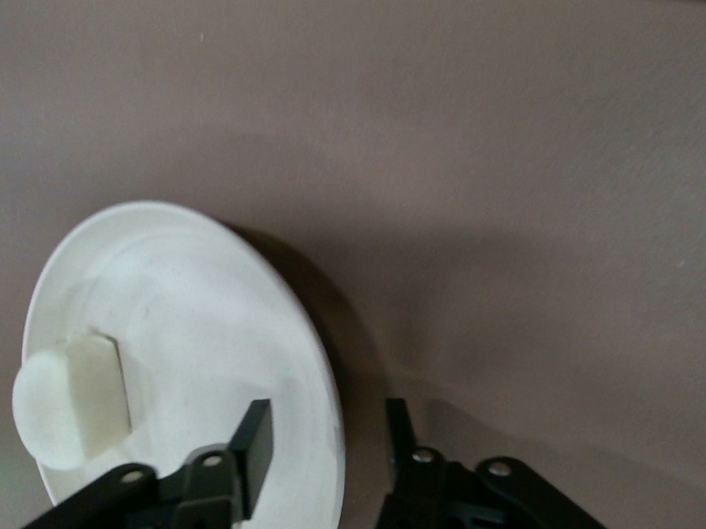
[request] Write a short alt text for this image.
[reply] A black two-fingered gripper hovers near a white plate with a pale, chunky object on its left side.
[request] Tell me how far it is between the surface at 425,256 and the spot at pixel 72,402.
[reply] About 183 mm.
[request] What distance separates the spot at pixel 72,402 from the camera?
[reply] About 206 mm.
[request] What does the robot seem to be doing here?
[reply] Possibly placing or picking up an object on a dish
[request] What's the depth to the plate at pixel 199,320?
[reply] About 204 mm.
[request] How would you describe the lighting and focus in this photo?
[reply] Dim, with soft shadows and slight blur
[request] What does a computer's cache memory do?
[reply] Keeps frequently used data quickly accessible
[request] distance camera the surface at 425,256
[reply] About 166 mm.
